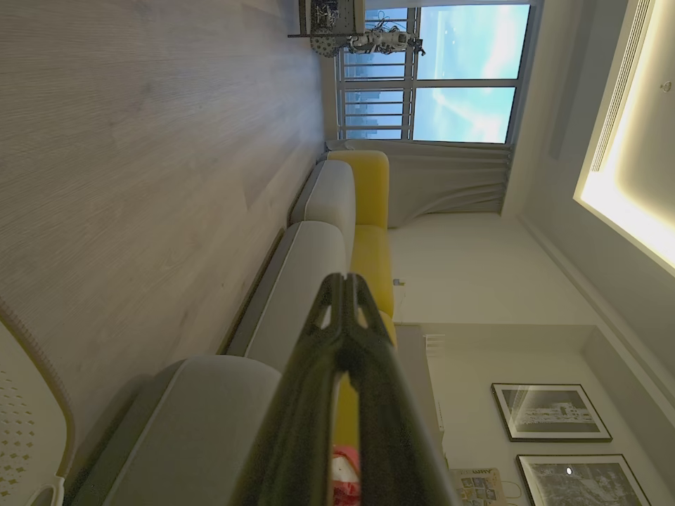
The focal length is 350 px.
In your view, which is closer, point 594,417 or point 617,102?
point 594,417

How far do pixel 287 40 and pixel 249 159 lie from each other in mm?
1058

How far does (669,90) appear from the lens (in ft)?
7.568

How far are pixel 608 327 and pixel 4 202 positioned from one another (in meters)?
3.267

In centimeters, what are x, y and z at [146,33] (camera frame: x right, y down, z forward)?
(-42.8, -49.3, 75.3)

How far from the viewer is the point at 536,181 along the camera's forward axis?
3813 mm

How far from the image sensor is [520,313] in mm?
2589

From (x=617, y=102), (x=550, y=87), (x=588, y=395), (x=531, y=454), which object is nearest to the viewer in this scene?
(x=531, y=454)

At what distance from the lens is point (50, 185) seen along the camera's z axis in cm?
54.2

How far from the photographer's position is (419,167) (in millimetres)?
3649

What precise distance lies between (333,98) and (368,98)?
427 millimetres

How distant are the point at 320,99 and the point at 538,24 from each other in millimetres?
2263

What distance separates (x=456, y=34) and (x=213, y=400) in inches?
156.68

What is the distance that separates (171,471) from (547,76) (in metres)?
4.240

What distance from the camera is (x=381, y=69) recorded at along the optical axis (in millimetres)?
3561

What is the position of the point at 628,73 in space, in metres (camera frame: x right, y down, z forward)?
(2.393, -1.478, 2.577)

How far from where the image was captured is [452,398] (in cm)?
230.6

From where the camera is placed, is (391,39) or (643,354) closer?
(643,354)

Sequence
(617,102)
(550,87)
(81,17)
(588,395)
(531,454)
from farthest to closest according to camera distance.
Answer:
(550,87) → (617,102) → (588,395) → (531,454) → (81,17)

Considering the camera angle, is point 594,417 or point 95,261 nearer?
point 95,261

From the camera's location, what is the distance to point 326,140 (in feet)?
11.866

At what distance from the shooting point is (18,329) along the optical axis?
0.347m

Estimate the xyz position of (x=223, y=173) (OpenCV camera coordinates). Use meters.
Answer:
(-0.394, -0.278, 1.198)
